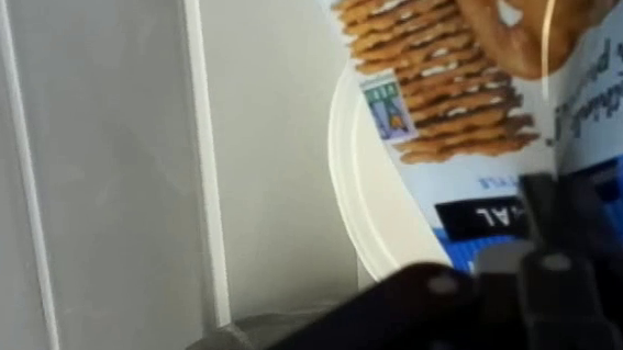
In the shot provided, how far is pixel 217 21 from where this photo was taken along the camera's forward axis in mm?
491

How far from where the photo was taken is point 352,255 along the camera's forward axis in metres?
0.570

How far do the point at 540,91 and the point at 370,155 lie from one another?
1.065 ft

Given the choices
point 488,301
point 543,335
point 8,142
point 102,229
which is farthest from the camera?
point 102,229

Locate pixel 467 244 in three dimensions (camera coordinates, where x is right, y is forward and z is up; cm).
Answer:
(3.3, 16.7, -1.5)

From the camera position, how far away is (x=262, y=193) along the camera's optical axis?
1.735ft

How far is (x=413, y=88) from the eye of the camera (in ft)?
0.518

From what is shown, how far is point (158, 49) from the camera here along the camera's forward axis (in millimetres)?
491

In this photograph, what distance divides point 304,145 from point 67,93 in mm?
150

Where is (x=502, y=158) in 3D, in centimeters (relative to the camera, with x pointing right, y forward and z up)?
(3.8, 15.5, 0.3)

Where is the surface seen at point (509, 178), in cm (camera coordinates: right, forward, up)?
(3.9, 15.7, -0.1)

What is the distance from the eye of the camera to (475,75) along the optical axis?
0.497 ft

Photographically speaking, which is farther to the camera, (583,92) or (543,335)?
(583,92)

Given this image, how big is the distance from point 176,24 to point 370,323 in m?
0.407

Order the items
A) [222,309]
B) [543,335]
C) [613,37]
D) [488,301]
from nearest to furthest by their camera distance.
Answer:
[543,335] → [488,301] → [613,37] → [222,309]

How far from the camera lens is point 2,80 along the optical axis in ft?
1.486

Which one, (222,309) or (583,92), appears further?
(222,309)

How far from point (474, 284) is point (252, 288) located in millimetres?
426

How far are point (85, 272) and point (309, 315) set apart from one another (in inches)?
5.30

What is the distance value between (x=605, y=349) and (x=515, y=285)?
0.028 metres

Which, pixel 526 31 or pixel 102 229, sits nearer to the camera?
pixel 526 31

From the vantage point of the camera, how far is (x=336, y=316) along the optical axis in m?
0.113

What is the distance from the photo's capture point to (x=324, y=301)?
1.840 ft
